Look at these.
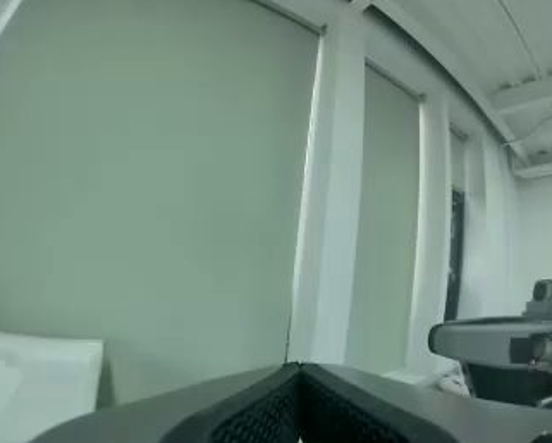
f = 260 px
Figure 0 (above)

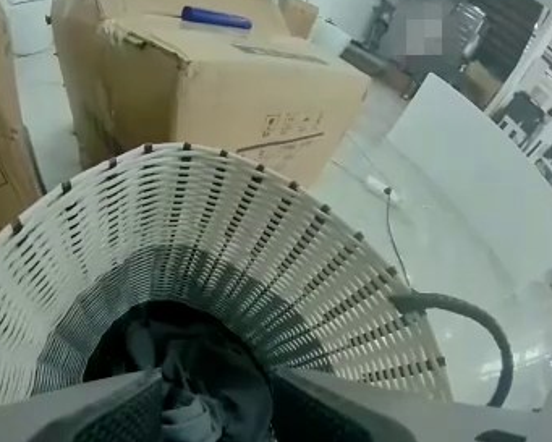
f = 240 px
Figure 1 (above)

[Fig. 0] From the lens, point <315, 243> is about 46.7 inches away.
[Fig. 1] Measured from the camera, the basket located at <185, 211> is 10.8 inches away.
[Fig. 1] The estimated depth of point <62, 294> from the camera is 6.7 inches.
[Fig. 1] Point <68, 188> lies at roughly 5.5 inches from the camera.
